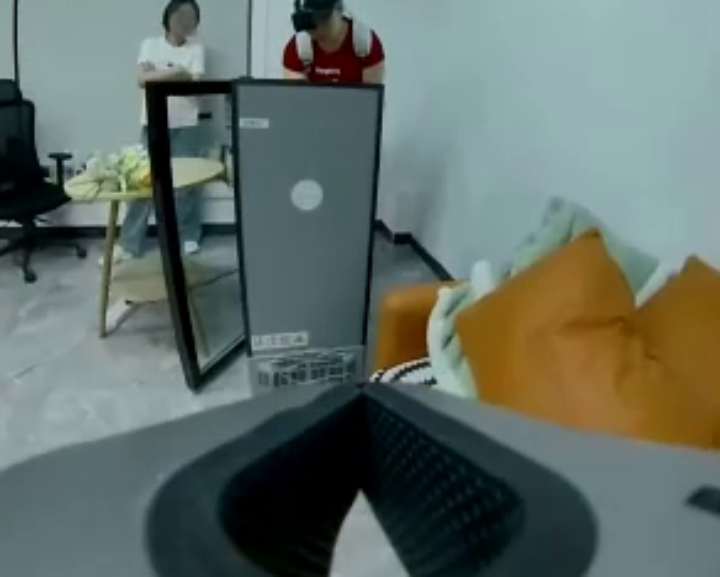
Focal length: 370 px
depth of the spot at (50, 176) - 1.76 m
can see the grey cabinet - 1
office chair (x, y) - (8, 173)
